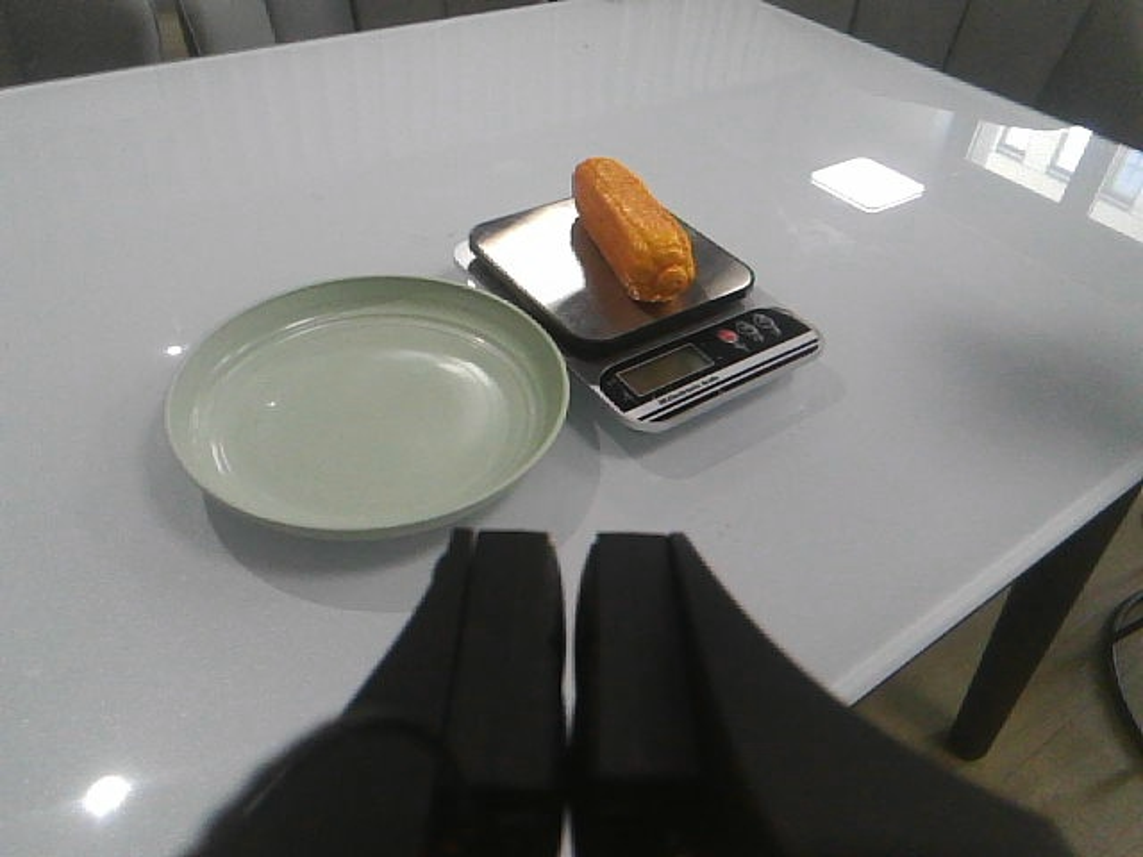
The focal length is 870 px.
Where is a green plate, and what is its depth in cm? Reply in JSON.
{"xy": [367, 402], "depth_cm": 46.4}
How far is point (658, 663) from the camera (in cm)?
9.0
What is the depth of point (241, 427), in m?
0.438
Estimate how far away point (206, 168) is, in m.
0.673
